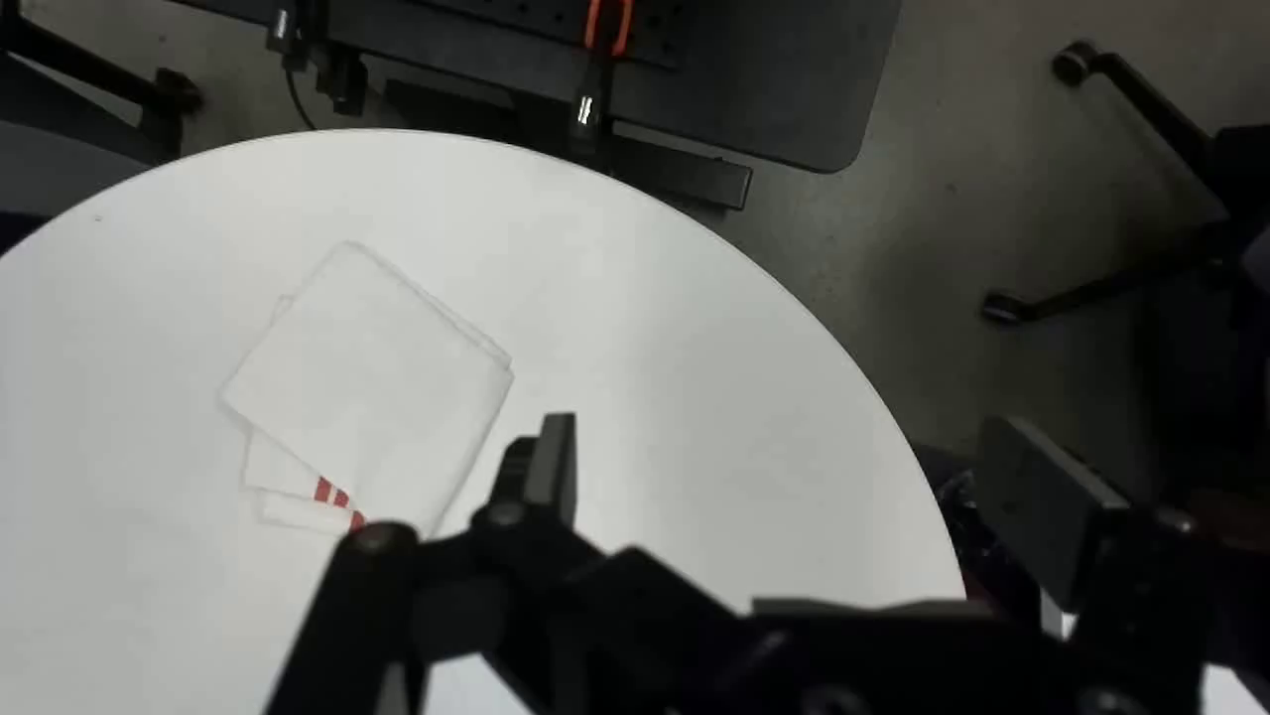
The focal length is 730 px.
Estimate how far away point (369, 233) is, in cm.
53.0
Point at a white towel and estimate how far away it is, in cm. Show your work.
Pixel: (368, 385)
Edges: (287, 522), (434, 299)
Span in the image = √((434 - 287)² + (522 - 299)²) = 267 px
Real span ≈ 20.2 cm
Distance from the camera = focal length · real span / span in the image = 730 · 20.2 / 267 = 55.2 cm
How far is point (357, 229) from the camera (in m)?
0.531
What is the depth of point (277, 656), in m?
0.556
